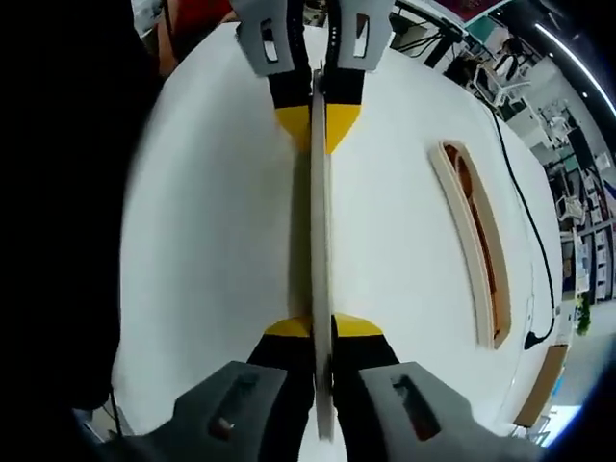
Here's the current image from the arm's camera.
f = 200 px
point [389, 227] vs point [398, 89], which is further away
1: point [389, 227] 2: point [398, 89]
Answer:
2: point [398, 89]
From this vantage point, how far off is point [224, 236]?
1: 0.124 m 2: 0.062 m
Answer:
1: 0.124 m
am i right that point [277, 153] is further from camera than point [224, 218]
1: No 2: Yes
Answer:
2: Yes
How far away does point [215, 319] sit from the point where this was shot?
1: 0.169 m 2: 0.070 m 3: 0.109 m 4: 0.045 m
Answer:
3: 0.109 m
